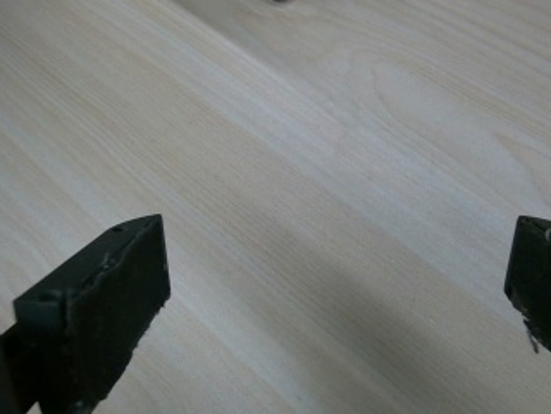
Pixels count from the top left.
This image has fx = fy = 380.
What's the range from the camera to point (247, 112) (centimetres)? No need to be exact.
19 cm.
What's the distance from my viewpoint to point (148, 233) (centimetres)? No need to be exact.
8 cm from the camera.
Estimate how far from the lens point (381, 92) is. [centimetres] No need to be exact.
That's 18 cm.
